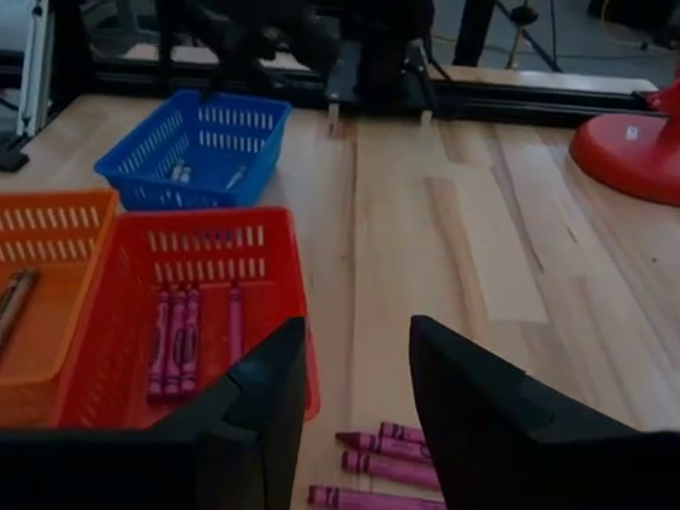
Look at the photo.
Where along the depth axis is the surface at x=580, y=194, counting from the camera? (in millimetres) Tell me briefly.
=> In this image, the depth of the surface at x=580, y=194 is roughly 446 mm.
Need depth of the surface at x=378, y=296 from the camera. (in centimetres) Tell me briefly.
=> The distance from the camera to the surface at x=378, y=296 is 32.7 cm.
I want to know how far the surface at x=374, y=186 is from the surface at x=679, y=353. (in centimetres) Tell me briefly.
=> The distance of the surface at x=374, y=186 from the surface at x=679, y=353 is about 25.9 cm.
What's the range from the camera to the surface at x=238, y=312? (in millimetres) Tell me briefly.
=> The distance from the camera to the surface at x=238, y=312 is 294 mm.
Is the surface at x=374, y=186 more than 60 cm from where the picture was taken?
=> No.
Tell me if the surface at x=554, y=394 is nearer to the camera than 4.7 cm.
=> No.
